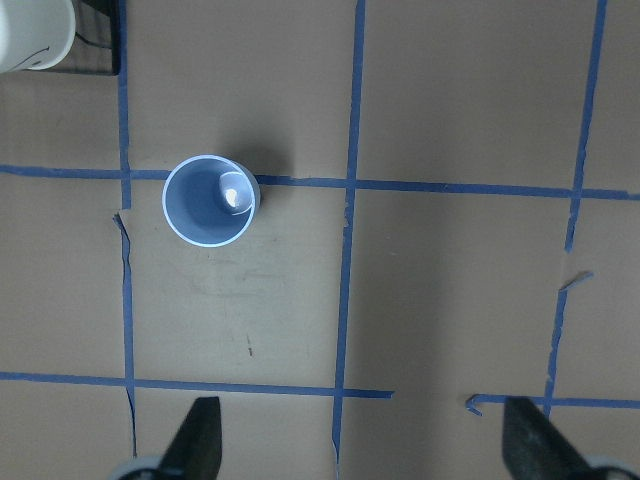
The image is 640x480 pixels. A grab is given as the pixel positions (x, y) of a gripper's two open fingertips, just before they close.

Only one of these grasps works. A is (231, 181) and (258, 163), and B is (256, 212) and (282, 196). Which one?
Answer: A

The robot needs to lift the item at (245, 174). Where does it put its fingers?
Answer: [[232, 180], [253, 159]]

